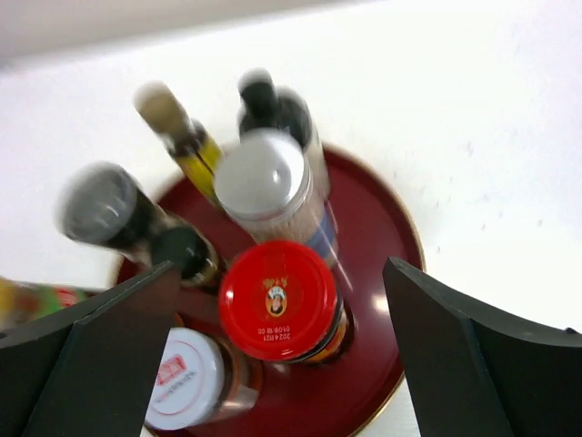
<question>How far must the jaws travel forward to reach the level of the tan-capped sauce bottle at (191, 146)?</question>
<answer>It's 15 cm.</answer>
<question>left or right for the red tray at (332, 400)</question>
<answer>Easy: right.</answer>
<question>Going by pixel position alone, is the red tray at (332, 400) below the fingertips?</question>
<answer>Yes.</answer>
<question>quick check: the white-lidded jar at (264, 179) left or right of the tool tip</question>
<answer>The answer is left.</answer>
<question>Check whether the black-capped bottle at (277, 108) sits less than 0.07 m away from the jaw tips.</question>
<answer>no</answer>
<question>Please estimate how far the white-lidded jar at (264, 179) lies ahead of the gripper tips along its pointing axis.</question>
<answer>7 cm along the approach axis.</answer>
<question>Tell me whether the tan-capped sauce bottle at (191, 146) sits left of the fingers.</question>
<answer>yes</answer>
